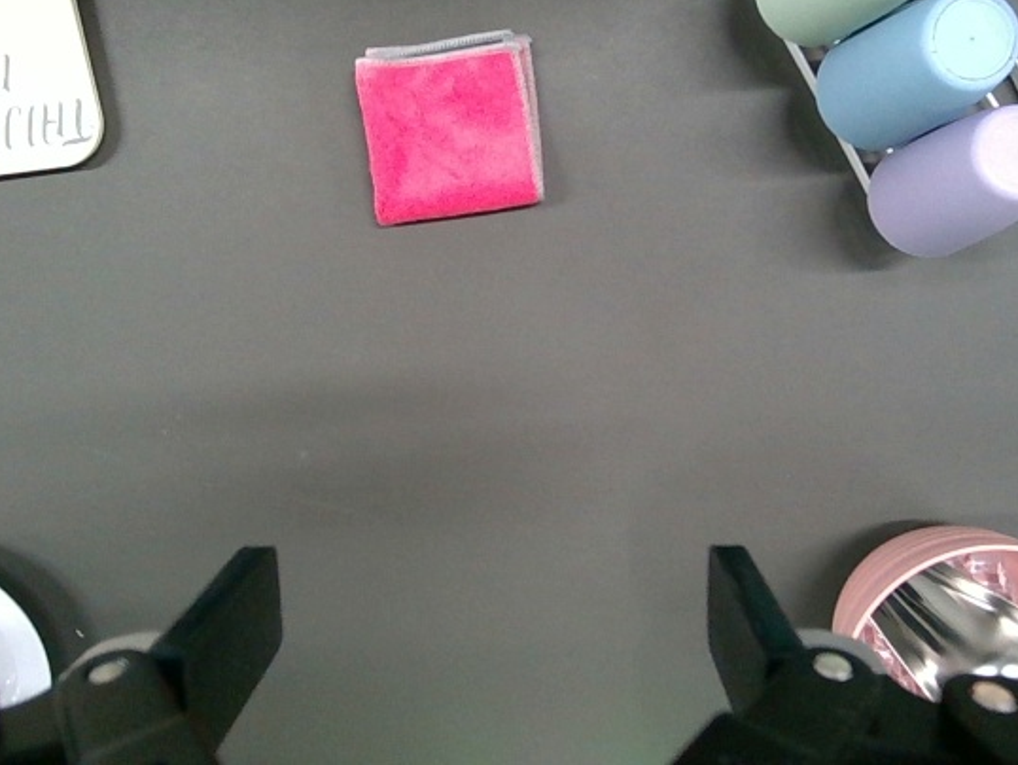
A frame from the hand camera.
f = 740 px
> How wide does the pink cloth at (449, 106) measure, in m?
0.120 meters
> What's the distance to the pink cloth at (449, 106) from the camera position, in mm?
512 millimeters
